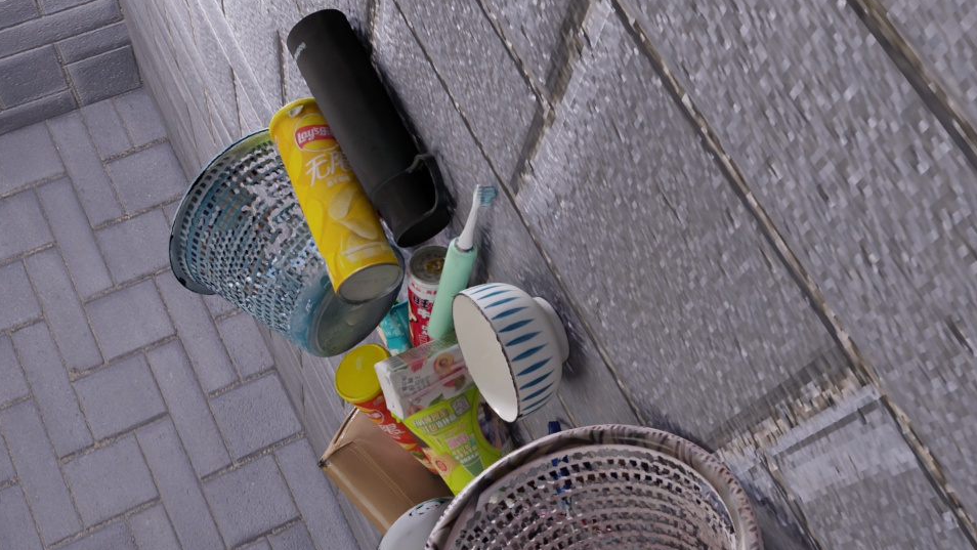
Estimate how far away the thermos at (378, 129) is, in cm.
91.4
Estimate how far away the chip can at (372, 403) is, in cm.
110.3
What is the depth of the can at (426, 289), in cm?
97.8
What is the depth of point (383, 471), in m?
1.176
